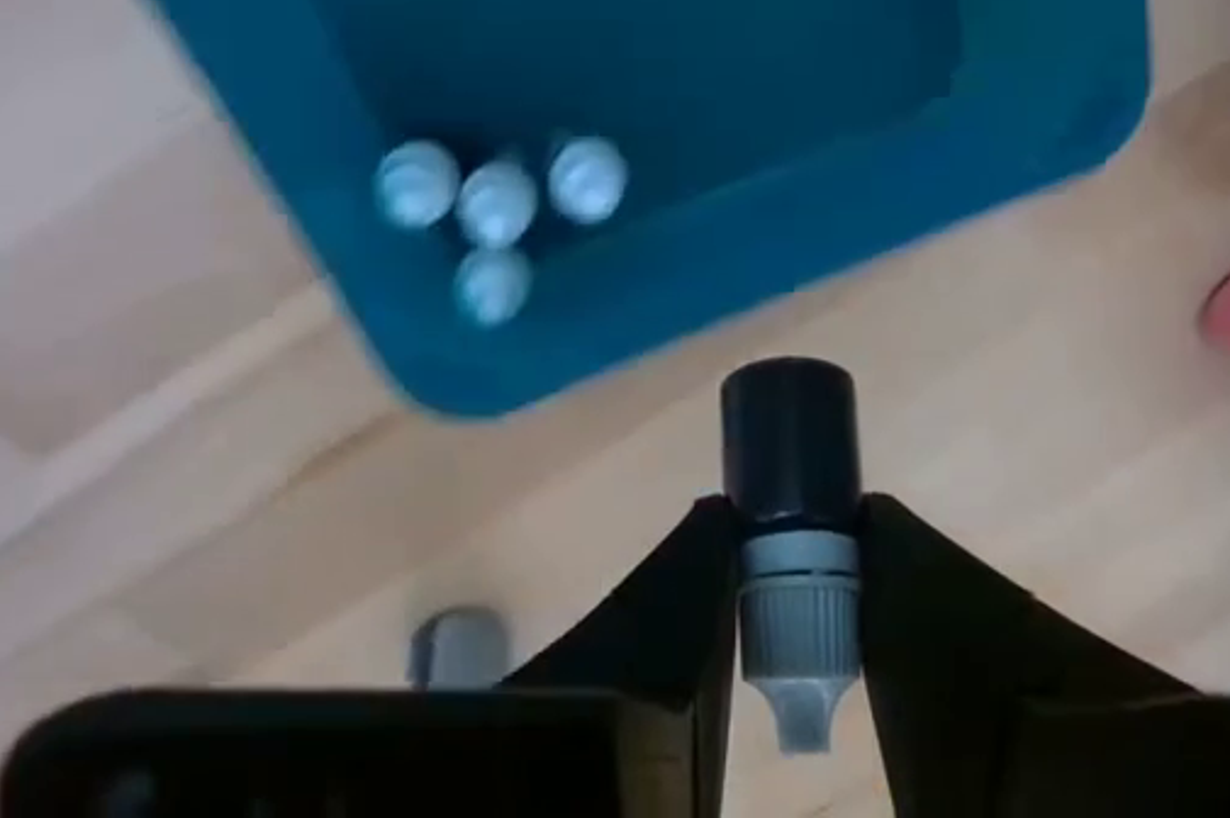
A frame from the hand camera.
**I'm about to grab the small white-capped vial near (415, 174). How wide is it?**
0.018 m.

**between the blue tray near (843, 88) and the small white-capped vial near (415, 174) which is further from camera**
The blue tray.

